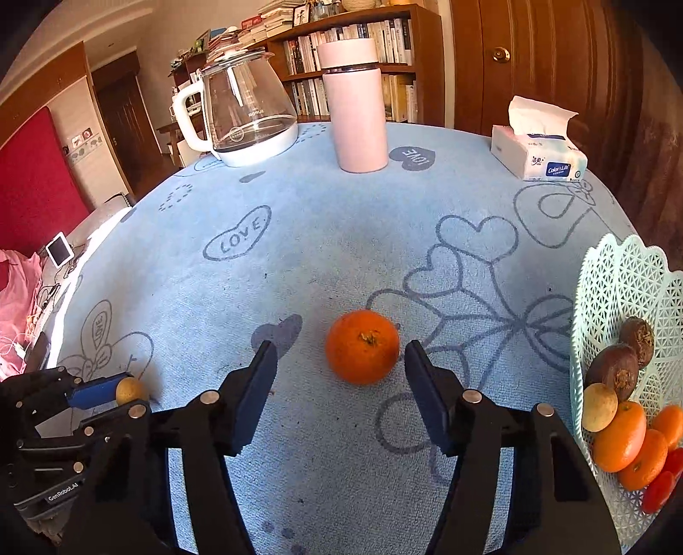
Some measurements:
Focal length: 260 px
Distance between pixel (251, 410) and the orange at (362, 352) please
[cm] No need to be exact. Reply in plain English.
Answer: In the real scene, pixel (251, 410) and the orange at (362, 352) are separated by 6 cm, point to point.
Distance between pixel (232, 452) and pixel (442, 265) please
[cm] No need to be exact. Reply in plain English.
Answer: In the real scene, pixel (232, 452) and pixel (442, 265) are separated by 18 cm, point to point.
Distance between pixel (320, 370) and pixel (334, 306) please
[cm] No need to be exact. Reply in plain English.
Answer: In the real scene, pixel (320, 370) and pixel (334, 306) are separated by 5 cm, point to point.
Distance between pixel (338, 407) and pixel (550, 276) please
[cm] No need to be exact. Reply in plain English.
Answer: In the real scene, pixel (338, 407) and pixel (550, 276) are separated by 19 cm, point to point.
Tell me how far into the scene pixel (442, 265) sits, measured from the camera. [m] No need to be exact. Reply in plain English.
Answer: From the lens, pixel (442, 265) is about 0.18 m away.
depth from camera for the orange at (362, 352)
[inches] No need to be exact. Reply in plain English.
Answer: The orange at (362, 352) has a depth from the camera of 5 in.
